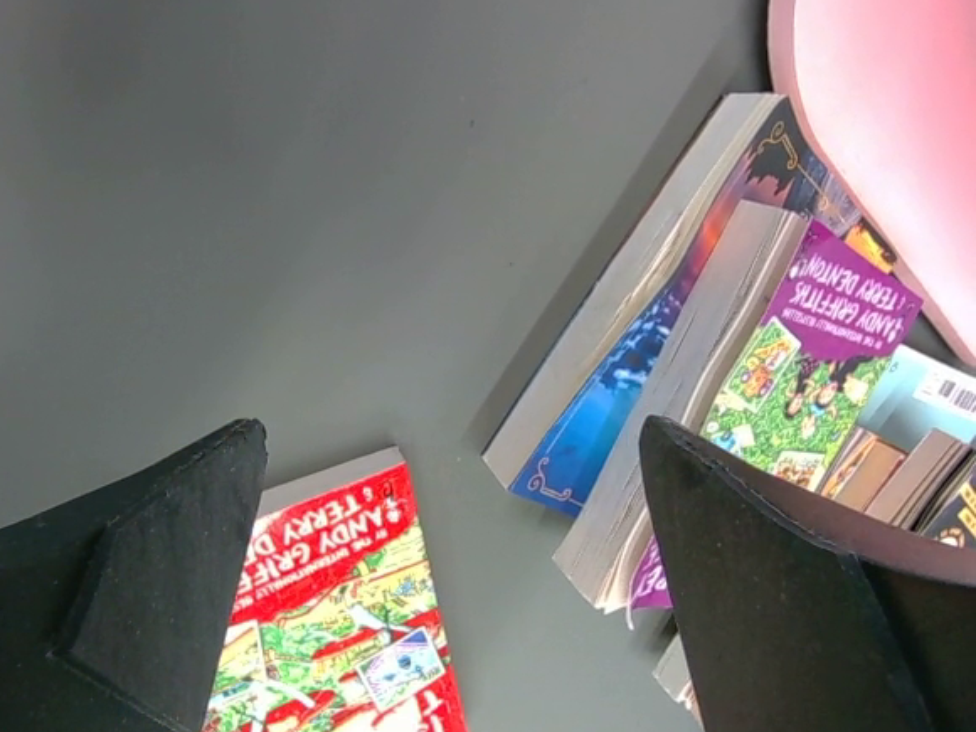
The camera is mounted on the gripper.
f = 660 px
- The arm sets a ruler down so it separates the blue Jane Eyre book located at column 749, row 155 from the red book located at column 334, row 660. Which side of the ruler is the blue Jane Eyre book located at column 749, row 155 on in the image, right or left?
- Right.
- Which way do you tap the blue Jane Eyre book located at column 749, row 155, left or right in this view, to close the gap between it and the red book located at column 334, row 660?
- Left.
